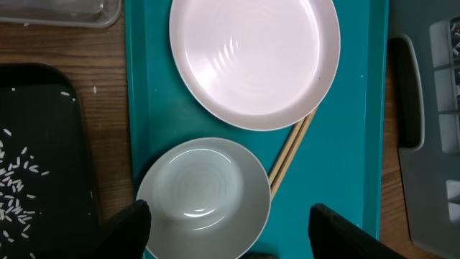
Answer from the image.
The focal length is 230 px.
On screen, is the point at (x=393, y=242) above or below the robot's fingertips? Below.
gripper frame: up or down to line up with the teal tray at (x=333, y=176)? Down.
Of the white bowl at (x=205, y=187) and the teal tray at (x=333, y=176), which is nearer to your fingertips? The white bowl.
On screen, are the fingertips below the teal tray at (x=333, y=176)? Yes.
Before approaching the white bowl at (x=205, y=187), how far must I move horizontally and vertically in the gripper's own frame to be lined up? 1.0 inches to the left and 3.5 inches down.
